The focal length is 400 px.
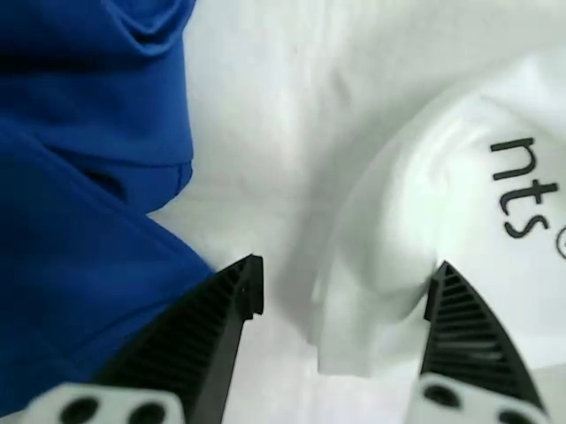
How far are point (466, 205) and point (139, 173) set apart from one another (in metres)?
0.107

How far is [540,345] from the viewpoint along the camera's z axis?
0.481ft

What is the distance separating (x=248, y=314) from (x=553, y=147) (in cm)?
11.0

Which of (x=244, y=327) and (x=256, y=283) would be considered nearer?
(x=256, y=283)

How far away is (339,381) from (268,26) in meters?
0.133

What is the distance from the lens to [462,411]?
0.233 ft

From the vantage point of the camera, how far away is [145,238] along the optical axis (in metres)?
0.134

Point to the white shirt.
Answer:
[399, 264]

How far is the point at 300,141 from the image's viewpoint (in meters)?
0.132

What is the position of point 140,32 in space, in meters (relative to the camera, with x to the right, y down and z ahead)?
(-0.038, -0.049, 0.108)

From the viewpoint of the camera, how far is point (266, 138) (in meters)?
0.132

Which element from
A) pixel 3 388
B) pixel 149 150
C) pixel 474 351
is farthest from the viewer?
pixel 3 388

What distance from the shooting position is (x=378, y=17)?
12.0cm

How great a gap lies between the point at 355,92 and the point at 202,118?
0.164 ft

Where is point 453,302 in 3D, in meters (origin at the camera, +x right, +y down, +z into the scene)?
(0.045, 0.023, 0.106)

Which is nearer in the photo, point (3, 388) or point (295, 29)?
point (295, 29)

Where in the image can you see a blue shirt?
[80, 177]

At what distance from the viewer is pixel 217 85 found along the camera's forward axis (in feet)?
0.417

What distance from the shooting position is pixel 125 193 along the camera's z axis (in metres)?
0.126
